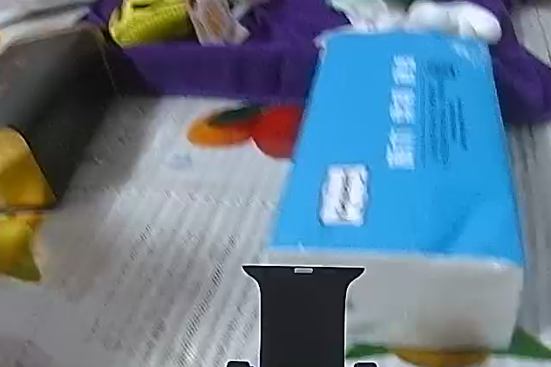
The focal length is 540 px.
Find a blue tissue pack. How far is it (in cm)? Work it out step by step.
Pixel: (399, 186)
Edge pixels: (288, 181), (515, 196)
Apparent span = √((515 − 288)² + (196 − 181)²) = 227 px
Real span ≈ 8.4 cm
Distance = focal length × real span ÷ apparent span = 540 × 8.4 ÷ 227 = 20.0 cm
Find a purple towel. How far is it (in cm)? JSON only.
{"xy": [273, 67], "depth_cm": 31.7}
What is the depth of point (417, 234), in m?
0.17
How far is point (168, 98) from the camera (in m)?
0.35
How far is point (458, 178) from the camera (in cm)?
18.7
